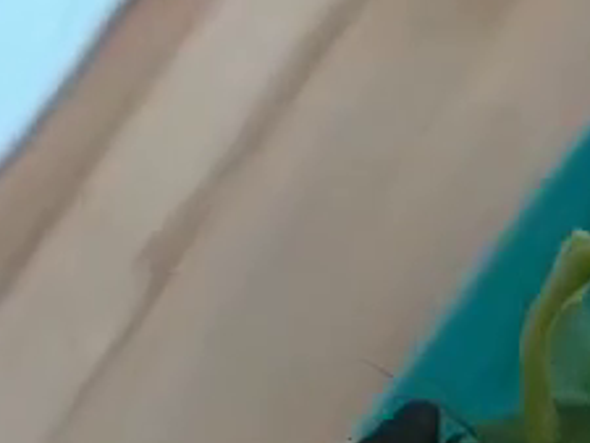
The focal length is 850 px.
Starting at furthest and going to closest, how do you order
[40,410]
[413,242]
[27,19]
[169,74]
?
[27,19], [169,74], [40,410], [413,242]

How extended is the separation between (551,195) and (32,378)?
18.0 centimetres

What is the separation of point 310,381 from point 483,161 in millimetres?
84

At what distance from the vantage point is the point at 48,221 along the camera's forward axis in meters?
0.306

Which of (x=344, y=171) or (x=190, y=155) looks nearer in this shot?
(x=344, y=171)

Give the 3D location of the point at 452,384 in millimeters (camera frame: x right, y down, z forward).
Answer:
(38, 39, 199)

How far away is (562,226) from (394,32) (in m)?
0.112

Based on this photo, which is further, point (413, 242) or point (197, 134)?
point (197, 134)

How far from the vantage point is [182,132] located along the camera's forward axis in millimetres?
299

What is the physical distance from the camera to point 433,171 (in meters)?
0.261

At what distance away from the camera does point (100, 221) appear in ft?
0.979

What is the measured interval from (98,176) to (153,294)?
49 mm

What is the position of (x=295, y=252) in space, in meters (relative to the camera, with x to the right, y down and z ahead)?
(0.001, 0.010, 0.268)

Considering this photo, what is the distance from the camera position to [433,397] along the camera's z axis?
0.642ft

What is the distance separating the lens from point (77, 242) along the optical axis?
299mm

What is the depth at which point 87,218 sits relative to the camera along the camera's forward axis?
0.301 m

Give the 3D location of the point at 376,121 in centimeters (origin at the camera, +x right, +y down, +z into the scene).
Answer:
(2.7, -3.2, 27.4)

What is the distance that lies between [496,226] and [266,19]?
112 mm

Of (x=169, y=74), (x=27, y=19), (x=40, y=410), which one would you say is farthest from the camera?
(x=27, y=19)

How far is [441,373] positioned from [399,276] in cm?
6.2

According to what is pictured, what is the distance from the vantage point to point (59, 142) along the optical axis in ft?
1.035

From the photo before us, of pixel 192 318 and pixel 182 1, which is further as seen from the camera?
pixel 182 1

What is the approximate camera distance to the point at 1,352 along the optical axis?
0.295 meters
